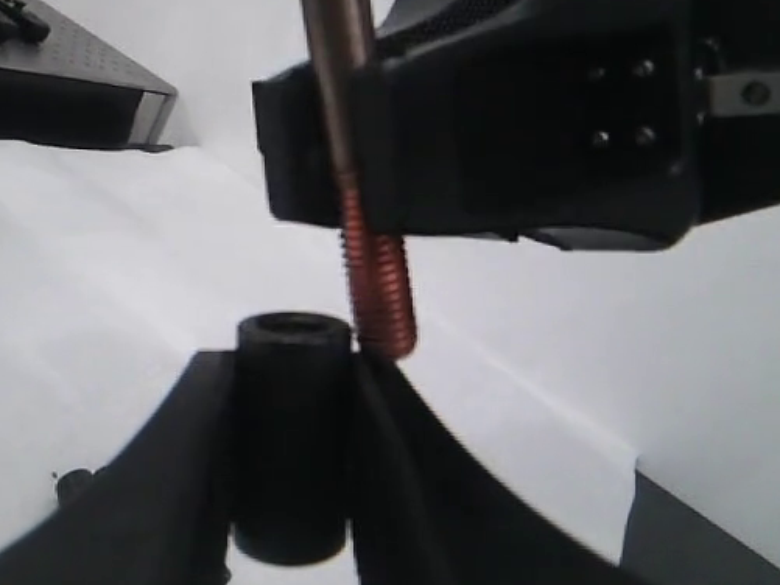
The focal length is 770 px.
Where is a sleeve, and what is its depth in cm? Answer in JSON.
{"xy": [290, 434], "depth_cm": 10.5}
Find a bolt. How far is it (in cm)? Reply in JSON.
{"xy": [329, 92], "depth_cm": 10.7}
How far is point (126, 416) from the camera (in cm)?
42.9
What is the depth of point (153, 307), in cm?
55.3
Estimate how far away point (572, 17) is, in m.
0.121
